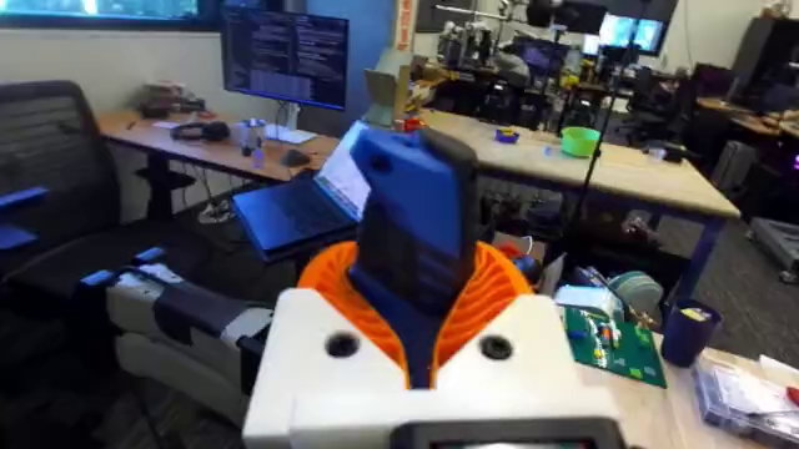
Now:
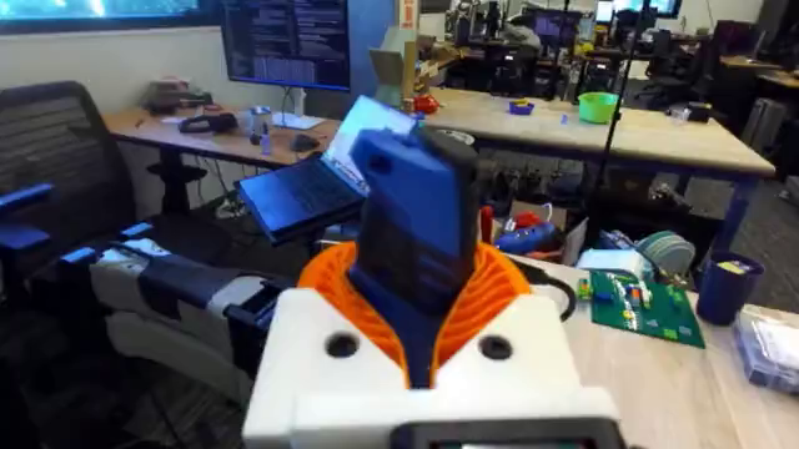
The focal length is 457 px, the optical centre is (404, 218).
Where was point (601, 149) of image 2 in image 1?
[580, 182]
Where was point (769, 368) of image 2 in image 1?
[722, 411]
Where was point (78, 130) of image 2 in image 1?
[68, 130]
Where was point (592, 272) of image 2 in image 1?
[567, 308]
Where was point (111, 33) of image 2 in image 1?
[106, 33]
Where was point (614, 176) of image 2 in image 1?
[592, 208]
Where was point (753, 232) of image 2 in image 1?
[718, 270]
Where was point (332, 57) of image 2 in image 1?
[329, 76]
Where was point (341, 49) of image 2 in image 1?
[339, 69]
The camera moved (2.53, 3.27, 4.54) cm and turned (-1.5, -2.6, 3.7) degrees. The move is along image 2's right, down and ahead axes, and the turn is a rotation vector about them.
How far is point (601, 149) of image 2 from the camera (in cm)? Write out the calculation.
Same point in image 1: (580, 182)
Lens distortion: small
Without the rotation = (580, 182) rotated by (1.5, 2.6, -3.7) degrees = (602, 157)
Shift in y = 157 - 149 = 8 px, too small to triangulate
Depth ≈ 198.9 cm
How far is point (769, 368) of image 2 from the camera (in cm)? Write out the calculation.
Same point in image 1: (722, 411)
Lens distortion: small
Without the rotation = (722, 411) rotated by (1.5, 2.6, -3.7) degrees = (762, 381)
Shift in y = 381 - 368 = 13 px
Pixels from centre = 381 - 218 = 163 px
Depth = (focal length × move down - pixels from centre × move ahead) / shift = (457 × 3.27 - 163 × 4.54) / 13 = (1494.39 - 740.02) / 13 = 754.37 / 13 = 58.0 cm
